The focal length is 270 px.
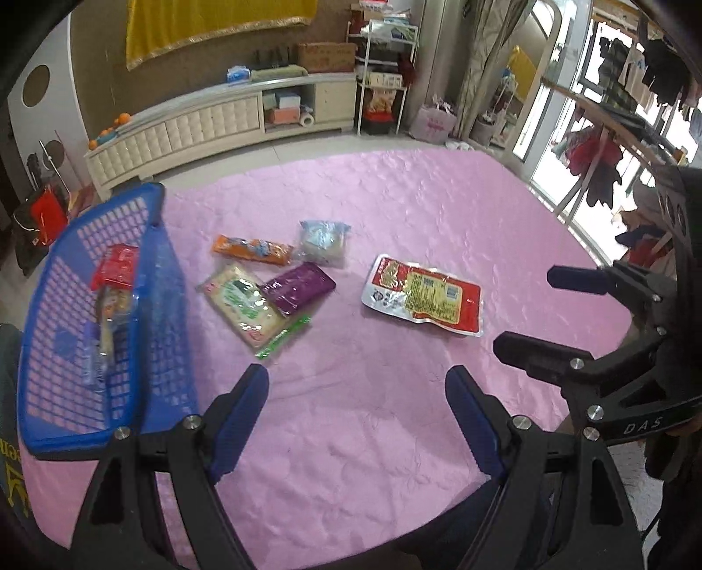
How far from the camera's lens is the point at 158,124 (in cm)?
93.4

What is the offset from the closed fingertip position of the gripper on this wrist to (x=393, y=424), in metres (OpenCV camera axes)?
(0.036, 0.085, 0.094)

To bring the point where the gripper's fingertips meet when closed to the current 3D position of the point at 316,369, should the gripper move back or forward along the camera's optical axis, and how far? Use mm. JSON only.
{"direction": "forward", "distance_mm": 119}

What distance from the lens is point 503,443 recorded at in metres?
0.061

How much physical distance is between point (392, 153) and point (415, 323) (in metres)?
0.405

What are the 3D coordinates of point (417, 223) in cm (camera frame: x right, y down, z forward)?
(9.4, -10.6, 38.8)

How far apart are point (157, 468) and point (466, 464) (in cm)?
25.0

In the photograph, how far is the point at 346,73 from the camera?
1.217 metres

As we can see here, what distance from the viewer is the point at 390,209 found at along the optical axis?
40.0cm

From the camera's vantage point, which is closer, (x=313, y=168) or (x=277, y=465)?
(x=277, y=465)

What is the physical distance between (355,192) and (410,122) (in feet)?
5.198

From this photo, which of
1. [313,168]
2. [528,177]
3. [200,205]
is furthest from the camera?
[528,177]

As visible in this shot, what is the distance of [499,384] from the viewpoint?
9.91 inches

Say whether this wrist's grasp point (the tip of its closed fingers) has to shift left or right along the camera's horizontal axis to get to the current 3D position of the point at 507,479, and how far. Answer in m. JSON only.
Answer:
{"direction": "right", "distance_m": 0.040}

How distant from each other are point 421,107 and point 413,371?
1.802 m

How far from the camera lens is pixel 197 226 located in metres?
0.350

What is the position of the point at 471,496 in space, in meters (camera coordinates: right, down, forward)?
(0.110, 0.192, 0.182)

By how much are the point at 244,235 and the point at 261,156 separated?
1235 millimetres

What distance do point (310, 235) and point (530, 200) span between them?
50.7 centimetres

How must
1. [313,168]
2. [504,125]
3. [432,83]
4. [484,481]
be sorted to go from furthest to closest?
1. [504,125]
2. [432,83]
3. [313,168]
4. [484,481]

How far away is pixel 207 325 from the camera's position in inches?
10.35

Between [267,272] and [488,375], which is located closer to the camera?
[488,375]

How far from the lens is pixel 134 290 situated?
13.6cm

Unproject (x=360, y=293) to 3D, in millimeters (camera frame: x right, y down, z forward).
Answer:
(6, 0, 306)

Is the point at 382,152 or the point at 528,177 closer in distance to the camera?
the point at 382,152

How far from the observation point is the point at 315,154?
134.6cm

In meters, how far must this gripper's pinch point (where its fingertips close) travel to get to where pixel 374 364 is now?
0.133
